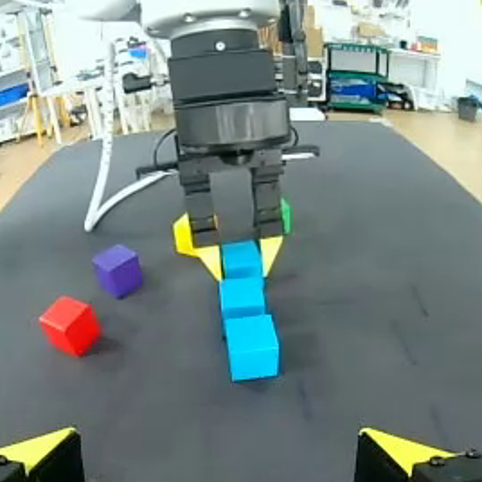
Does the width of the blue cube at (x=250, y=337) exceed 2 inches? Nope.
is the purple cube at (x=119, y=268) over 3.8 inches wide Nope.
Say the depth of the red cube at (x=71, y=328). Answer in inches. Roughly is fine. Number only. 10
how far between the blue cube at (x=250, y=337) and the purple cube at (x=119, y=268)
Answer in inches. Roughly is fine. Number only. 5
The purple cube at (x=119, y=268) and the blue cube at (x=250, y=337): which of them is farther from the lens? purple cube
